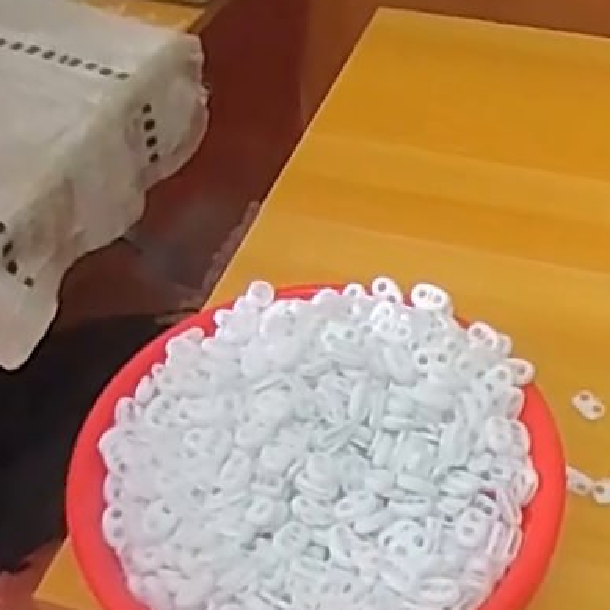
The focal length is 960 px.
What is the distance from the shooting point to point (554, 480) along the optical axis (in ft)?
1.554

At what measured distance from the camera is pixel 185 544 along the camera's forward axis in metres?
0.453

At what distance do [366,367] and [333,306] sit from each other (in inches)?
1.72

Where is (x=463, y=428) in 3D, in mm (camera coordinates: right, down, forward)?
(82, 64, 492)

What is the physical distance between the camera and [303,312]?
52.9 centimetres

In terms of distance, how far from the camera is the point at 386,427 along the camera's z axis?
49.4 centimetres

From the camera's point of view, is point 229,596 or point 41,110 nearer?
point 229,596

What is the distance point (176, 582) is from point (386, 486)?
11.0 cm

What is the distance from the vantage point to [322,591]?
0.437 meters

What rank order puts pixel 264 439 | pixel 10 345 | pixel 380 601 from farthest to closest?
pixel 10 345 > pixel 264 439 > pixel 380 601

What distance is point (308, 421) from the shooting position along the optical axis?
0.491m

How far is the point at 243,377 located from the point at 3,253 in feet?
0.789

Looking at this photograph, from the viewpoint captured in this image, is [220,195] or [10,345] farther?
[220,195]

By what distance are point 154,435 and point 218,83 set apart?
693 millimetres

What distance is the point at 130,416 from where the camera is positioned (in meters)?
0.510

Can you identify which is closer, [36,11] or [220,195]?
[36,11]

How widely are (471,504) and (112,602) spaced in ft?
0.577

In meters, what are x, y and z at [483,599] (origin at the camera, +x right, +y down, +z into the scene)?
(0.081, 0.133, 0.434)

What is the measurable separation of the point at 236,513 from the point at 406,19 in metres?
0.457

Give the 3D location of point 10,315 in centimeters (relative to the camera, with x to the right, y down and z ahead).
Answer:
(-19.7, 0.7, 66.2)

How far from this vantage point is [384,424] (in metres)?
0.495

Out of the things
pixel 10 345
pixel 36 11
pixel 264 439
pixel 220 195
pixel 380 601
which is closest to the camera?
pixel 380 601

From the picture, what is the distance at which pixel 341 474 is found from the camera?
1.568 feet
